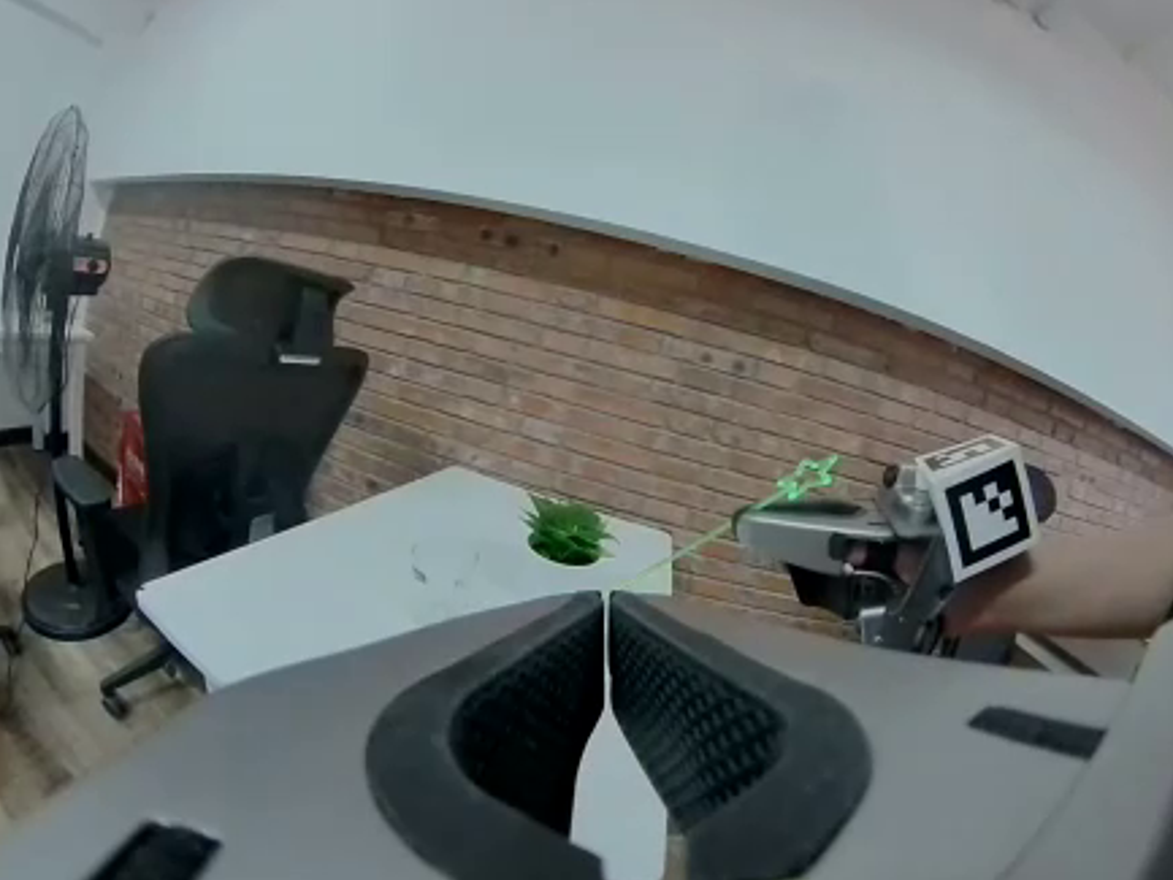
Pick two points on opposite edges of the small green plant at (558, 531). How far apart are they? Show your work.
Actual size: about 11.8 cm
Endpoints: (530, 527), (611, 539)
Apparent size = sqrt((611 - 530)^2 + (539 - 527)^2) = 82 px
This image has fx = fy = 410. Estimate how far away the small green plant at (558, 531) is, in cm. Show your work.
Distance from the camera = focal length * actual size / apparent size = 410 * 11.8 / 82 = 59.0 cm
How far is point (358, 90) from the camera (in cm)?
94.8
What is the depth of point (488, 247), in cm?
105.4
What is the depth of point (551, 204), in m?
0.900
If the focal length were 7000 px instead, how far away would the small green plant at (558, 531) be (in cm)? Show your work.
Distance from the camera = focal length * actual size / apparent size = 7000 * 11.8 / 82 = 1007.3 cm
